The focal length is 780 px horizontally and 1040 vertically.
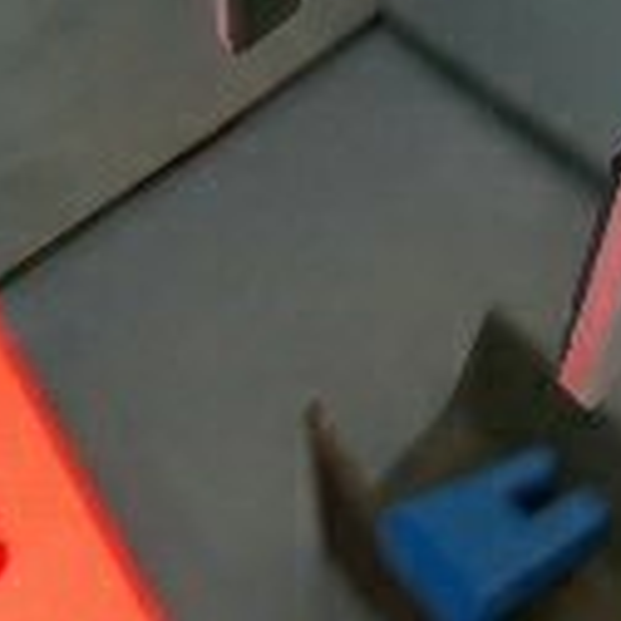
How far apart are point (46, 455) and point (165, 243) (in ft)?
0.490

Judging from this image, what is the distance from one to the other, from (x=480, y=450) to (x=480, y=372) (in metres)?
0.026

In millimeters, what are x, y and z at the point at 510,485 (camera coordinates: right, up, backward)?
(76, -50, -291)

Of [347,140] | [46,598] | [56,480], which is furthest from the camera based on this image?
[347,140]

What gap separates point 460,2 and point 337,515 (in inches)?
11.50

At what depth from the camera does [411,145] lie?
1.502 feet

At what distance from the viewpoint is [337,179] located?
0.448 meters

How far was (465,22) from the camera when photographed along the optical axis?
47.8 centimetres

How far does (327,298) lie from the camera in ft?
1.315

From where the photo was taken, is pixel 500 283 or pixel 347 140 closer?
pixel 500 283

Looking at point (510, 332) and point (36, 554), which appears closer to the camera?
point (36, 554)

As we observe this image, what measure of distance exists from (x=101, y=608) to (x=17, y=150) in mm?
228

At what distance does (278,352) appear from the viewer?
38.6 centimetres

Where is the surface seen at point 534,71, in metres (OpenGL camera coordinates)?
(0.132, 0.106, -0.446)

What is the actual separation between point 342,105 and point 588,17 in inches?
5.95

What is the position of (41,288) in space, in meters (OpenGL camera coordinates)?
(-0.143, 0.009, -0.423)

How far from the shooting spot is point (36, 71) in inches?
16.90

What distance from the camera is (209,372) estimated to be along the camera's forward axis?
15.06 inches

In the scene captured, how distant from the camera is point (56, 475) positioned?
0.979 feet

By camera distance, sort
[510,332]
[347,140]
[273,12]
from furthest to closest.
[347,140] > [510,332] > [273,12]

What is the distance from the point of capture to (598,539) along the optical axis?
0.991 feet

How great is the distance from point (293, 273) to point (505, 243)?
4.49 inches

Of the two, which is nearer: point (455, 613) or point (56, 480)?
point (455, 613)
